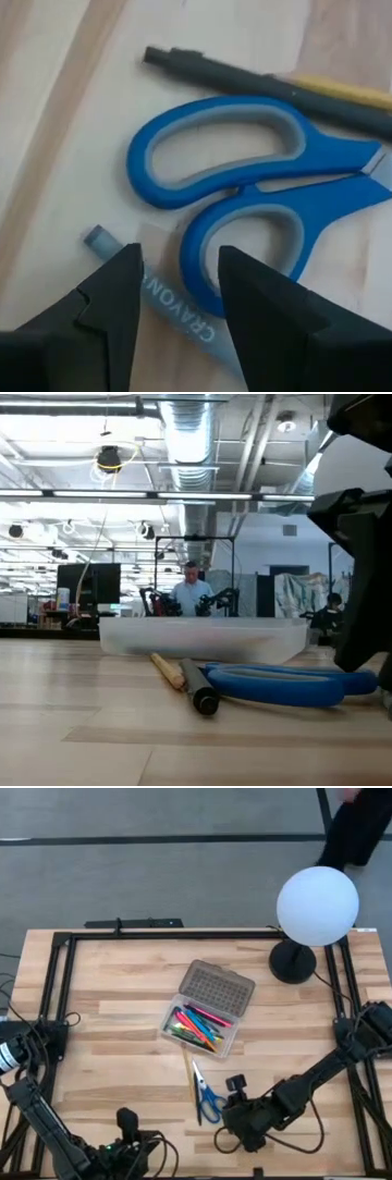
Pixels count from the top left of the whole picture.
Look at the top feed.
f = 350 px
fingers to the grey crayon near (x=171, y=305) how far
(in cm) The fingertips are 1.4 centimeters from the grey crayon near (x=171, y=305).
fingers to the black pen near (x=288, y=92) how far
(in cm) The fingertips are 7.6 centimeters from the black pen near (x=288, y=92).
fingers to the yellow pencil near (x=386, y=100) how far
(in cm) The fingertips are 11.2 centimeters from the yellow pencil near (x=386, y=100).
